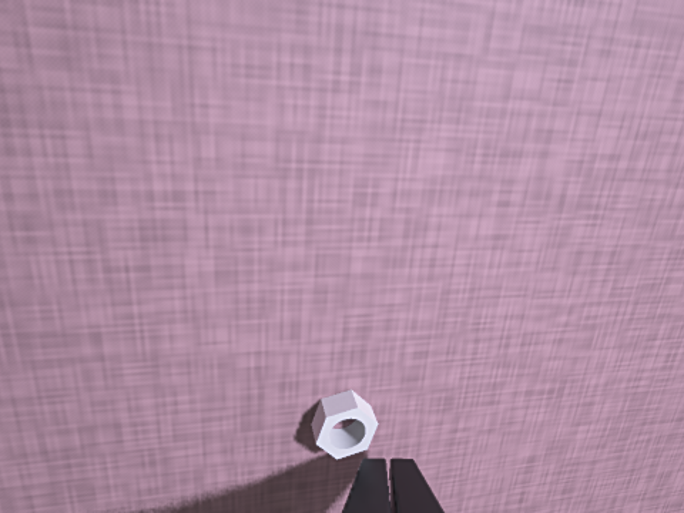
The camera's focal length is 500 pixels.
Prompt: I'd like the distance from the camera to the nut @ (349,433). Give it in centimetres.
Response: 15.0 cm

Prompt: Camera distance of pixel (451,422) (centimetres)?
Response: 16.2 cm

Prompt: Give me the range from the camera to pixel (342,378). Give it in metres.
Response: 0.146 m

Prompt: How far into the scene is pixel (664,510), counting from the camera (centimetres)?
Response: 20.9 cm

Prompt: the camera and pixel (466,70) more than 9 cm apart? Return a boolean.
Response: true

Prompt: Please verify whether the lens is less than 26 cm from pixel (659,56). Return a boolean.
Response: true

